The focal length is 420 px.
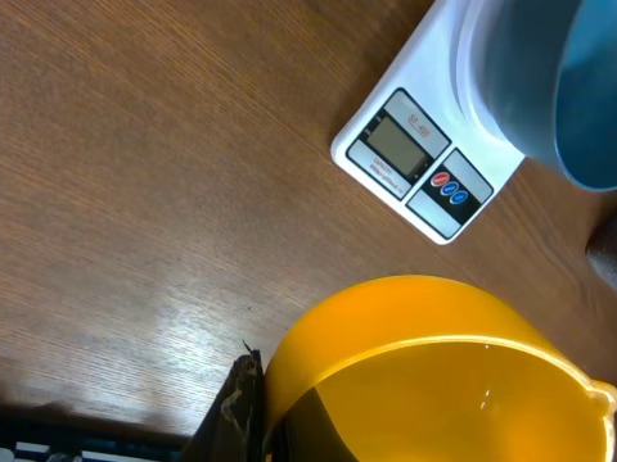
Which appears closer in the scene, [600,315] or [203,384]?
[203,384]

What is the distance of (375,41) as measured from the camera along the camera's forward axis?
0.27 meters

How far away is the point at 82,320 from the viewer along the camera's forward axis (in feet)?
0.84

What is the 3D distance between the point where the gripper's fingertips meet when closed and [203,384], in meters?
0.26

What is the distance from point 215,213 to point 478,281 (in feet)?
0.96

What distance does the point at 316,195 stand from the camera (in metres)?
0.30

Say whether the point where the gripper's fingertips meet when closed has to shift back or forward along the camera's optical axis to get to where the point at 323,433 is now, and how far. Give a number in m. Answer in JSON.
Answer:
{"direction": "back", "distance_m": 0.033}

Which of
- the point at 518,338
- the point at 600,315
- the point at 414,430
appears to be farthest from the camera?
the point at 600,315

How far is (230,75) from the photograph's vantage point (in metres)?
0.24

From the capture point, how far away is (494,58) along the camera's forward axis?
25.5 cm

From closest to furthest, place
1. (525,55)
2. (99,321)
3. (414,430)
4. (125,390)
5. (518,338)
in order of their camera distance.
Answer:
(518,338)
(414,430)
(525,55)
(99,321)
(125,390)

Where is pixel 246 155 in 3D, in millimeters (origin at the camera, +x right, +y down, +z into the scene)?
(-40, -48, 263)

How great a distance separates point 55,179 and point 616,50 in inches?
14.94

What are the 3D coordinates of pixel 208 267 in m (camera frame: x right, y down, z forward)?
(-0.069, 0.025, 0.283)

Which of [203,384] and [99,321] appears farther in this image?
[203,384]

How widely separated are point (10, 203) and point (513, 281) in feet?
1.51

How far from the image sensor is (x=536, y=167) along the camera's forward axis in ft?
1.32

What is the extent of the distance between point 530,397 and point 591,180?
23.2 centimetres

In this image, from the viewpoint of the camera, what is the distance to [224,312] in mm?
304

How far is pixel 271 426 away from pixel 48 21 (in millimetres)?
213

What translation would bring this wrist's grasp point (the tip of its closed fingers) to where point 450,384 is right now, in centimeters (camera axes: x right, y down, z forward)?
(4.1, 0.2, 0.5)

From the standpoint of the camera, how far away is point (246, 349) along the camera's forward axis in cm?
32.9

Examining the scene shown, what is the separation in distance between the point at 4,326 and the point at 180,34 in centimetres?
19.8

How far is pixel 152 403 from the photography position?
0.31m

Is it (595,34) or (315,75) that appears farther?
(595,34)

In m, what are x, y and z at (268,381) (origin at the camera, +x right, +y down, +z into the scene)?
(-0.008, 0.030, 0.082)

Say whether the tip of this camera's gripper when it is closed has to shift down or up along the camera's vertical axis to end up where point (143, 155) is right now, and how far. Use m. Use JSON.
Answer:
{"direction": "up", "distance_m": 0.077}
